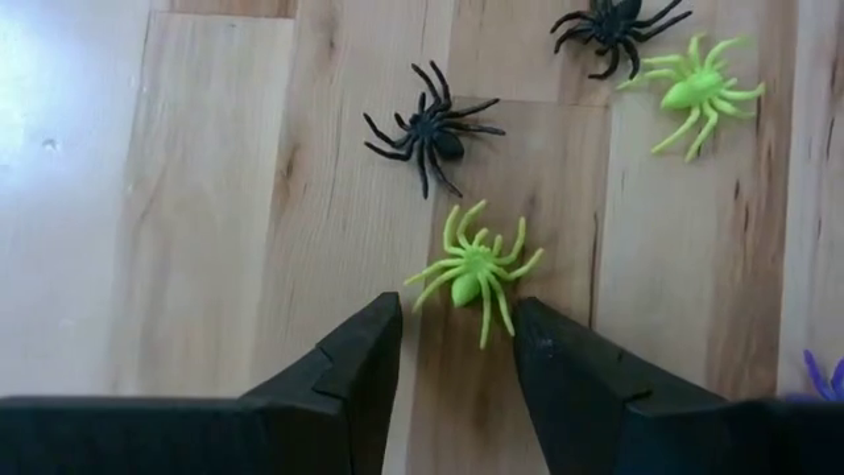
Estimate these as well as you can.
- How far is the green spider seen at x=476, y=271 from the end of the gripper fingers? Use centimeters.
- 2.0 cm
